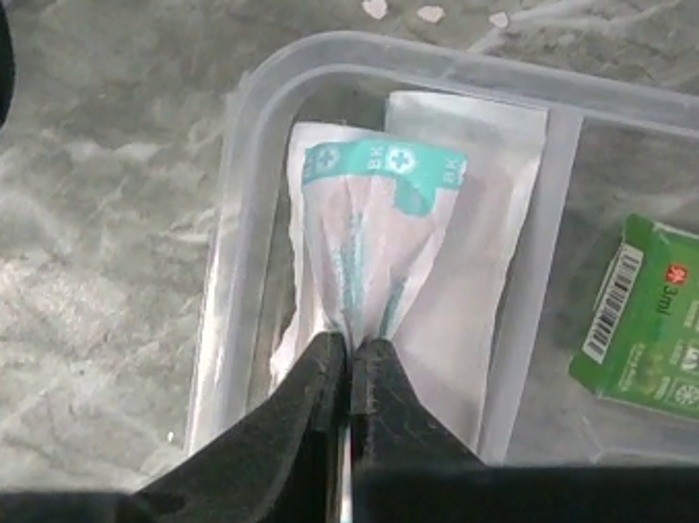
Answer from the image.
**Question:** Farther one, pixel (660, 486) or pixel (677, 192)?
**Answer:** Pixel (677, 192).

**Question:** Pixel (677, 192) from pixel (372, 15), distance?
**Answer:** 7.0 cm.

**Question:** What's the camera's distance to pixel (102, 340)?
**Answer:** 17.6 cm.

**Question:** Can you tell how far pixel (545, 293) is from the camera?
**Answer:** 16.6 cm.

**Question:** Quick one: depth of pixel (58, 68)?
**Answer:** 16.4 cm.

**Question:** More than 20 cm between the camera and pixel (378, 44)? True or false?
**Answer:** False.

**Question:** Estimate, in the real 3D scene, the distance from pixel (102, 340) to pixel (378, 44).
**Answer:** 8.5 cm.

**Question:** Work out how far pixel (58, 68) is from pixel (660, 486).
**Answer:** 15.6 cm.

